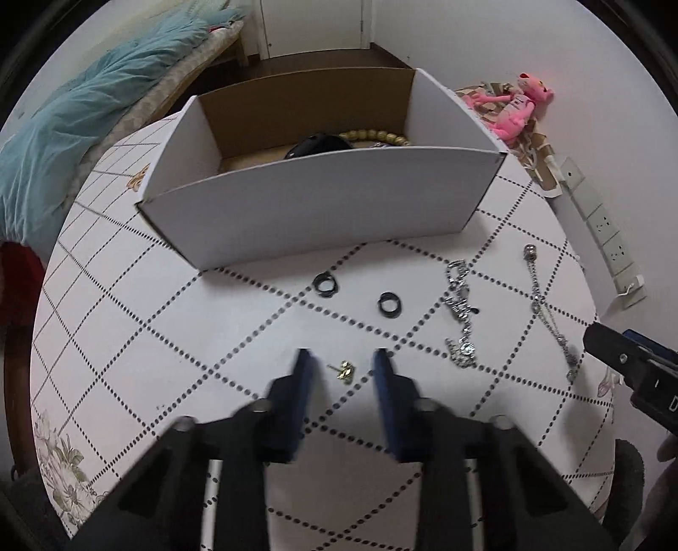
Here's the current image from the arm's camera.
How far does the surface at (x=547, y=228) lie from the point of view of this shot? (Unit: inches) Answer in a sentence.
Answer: The surface at (x=547, y=228) has a depth from the camera of 6.4 in.
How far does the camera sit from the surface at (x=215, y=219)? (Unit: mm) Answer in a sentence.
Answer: From the lens, the surface at (x=215, y=219) is about 108 mm away.
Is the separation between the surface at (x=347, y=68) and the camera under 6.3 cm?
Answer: No
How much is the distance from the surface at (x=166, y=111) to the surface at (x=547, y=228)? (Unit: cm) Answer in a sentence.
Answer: The real-world distance between the surface at (x=166, y=111) and the surface at (x=547, y=228) is approximately 91.4 cm.
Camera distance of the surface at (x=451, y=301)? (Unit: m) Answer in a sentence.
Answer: Looking through the camera, the surface at (x=451, y=301) is about 0.136 m away.
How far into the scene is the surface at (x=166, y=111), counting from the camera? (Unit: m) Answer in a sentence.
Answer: The surface at (x=166, y=111) lies at roughly 0.513 m from the camera.
